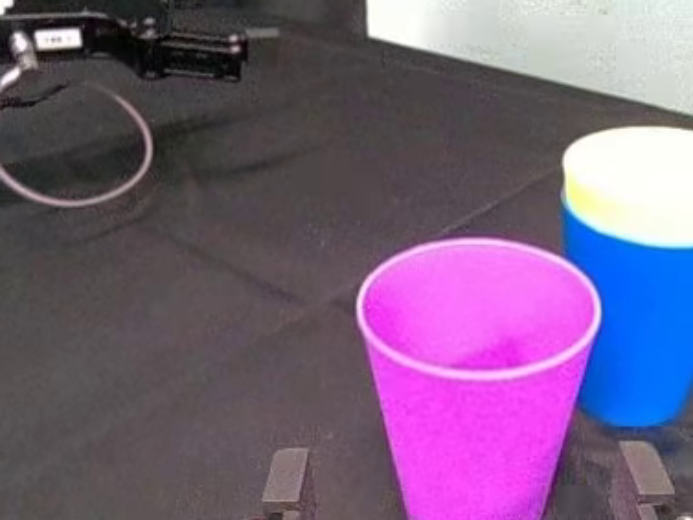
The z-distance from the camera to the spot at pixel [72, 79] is 66 cm.
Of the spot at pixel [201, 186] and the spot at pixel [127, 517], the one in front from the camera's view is the spot at pixel [127, 517].
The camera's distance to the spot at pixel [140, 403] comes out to 29 cm.
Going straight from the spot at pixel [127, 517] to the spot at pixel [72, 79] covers 51 cm.
